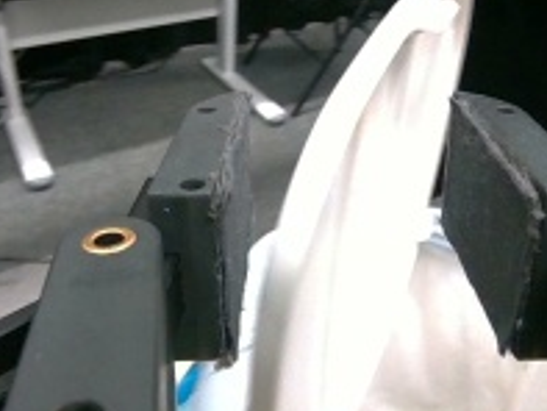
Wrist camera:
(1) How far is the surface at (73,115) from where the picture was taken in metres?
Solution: About 2.03 m.
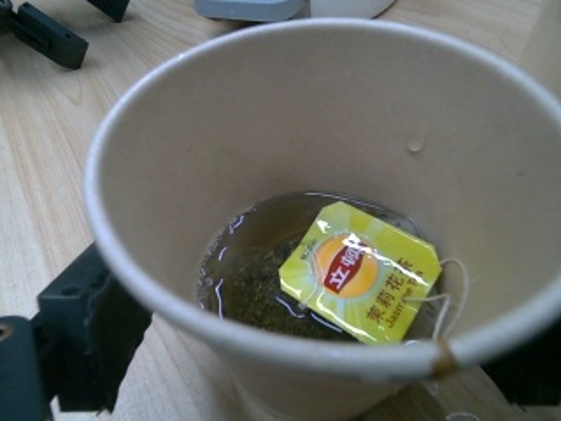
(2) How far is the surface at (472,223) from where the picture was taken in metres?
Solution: About 0.07 m.
